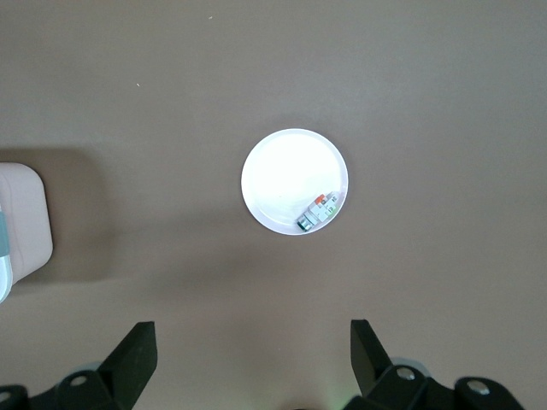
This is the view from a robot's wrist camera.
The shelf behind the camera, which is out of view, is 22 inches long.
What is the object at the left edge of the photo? It is a pale, rounded container-like object with a blue-grey part on its side, only partly in view.
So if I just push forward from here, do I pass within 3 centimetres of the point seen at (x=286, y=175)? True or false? False
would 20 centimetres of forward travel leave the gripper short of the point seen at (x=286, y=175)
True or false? True
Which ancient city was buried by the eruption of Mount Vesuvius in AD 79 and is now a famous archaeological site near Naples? Pompeii
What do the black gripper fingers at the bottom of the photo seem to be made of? Black plastic or metal
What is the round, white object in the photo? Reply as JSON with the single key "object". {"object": "plate"}
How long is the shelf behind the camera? The shelf is 22 inches long.
